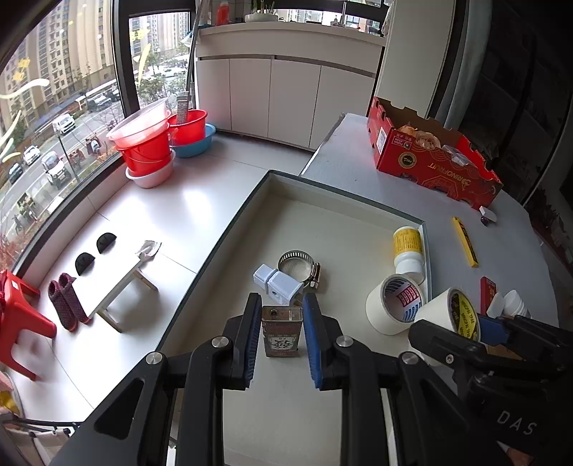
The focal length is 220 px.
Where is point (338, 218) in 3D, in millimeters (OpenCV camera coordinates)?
(70, -32, 263)

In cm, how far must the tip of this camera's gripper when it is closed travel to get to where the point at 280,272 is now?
4.6

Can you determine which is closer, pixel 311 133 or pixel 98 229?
pixel 98 229

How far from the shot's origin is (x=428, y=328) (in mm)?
99

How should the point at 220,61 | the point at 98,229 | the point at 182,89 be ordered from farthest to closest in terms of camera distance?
the point at 182,89
the point at 220,61
the point at 98,229

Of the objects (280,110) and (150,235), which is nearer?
(150,235)

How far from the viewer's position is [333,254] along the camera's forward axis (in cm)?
23.0

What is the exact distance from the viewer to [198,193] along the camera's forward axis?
42.16 inches

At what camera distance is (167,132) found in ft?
3.164

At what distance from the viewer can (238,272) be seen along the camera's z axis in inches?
8.15

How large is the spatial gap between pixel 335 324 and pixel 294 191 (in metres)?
0.202

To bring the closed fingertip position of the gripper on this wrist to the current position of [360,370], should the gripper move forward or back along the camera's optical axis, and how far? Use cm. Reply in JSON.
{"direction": "back", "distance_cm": 6.9}

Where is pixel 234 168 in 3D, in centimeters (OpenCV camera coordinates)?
(-27.1, -44.7, 121.4)

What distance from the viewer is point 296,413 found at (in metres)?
0.135

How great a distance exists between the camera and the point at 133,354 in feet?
1.902

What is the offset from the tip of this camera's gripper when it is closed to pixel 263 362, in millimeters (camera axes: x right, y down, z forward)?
(-14, 60, 28)

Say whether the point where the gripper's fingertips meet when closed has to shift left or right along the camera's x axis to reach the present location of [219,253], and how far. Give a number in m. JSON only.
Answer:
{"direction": "left", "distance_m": 0.055}

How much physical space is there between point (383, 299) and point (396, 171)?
0.908 feet

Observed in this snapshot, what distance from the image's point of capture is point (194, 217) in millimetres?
971

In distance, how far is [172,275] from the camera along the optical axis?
78.6cm

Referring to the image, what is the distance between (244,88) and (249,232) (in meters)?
1.291

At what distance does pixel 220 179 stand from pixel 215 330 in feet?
3.611

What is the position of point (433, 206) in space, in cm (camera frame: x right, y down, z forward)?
(26.5, -6.7, 31.3)

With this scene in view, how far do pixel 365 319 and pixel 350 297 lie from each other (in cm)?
2.6

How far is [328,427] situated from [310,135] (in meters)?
1.344

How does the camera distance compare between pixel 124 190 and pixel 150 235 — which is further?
pixel 124 190

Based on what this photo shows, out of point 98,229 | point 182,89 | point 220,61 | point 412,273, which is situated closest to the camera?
point 412,273
